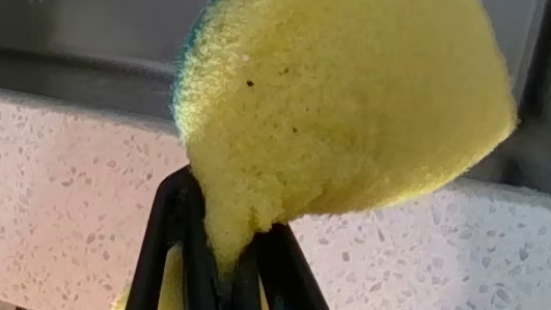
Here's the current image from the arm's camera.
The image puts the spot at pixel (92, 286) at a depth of 29.6 cm.
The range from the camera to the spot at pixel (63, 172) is 29.6 cm.
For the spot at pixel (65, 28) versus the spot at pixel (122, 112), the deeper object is the spot at pixel (65, 28).
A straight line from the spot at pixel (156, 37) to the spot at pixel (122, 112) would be 22.5 cm long.
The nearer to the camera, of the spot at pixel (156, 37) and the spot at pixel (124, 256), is the spot at pixel (124, 256).
